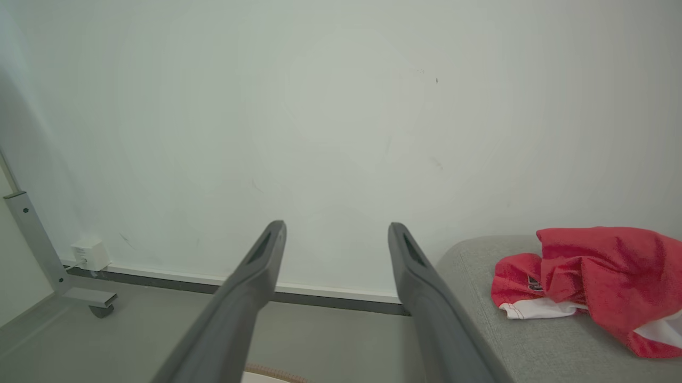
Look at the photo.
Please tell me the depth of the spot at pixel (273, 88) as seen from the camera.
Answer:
It's roughly 56.7 cm from the lens.
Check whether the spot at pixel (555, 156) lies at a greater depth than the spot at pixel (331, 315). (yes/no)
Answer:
No.
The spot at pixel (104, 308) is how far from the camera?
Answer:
67.4 cm from the camera.
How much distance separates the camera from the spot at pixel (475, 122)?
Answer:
About 52.3 cm from the camera.
